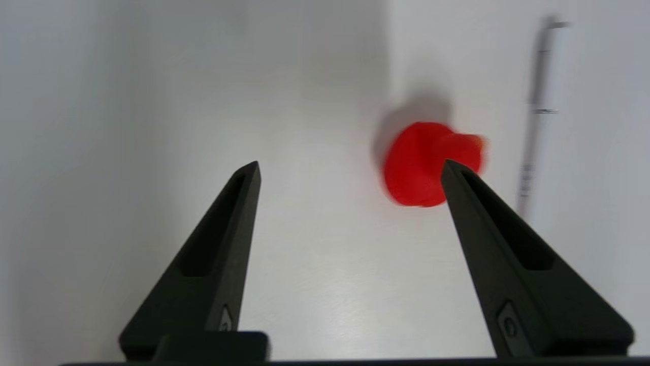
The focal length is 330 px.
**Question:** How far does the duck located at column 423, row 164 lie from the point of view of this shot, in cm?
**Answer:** 17.5 centimeters.

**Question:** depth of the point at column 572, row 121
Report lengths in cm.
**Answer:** Around 19.9 centimeters.

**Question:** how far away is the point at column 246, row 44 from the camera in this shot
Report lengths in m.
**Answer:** 0.175 meters or so.

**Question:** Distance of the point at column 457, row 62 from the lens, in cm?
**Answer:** It's roughly 18.7 centimeters from the lens.

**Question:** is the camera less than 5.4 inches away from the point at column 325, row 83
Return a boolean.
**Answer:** False

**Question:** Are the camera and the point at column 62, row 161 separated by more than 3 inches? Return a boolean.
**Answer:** True

